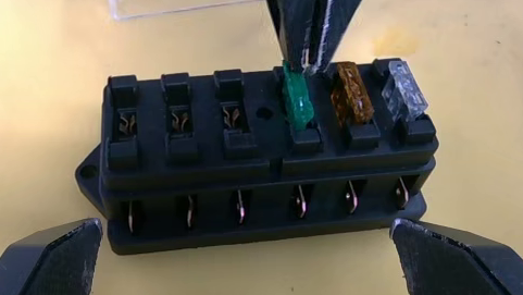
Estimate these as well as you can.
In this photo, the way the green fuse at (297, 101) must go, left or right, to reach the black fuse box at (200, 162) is left.
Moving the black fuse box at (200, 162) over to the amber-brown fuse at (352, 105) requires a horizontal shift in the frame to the right.
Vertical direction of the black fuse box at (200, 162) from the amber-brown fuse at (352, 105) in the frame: down
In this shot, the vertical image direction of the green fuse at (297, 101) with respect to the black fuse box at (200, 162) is up.
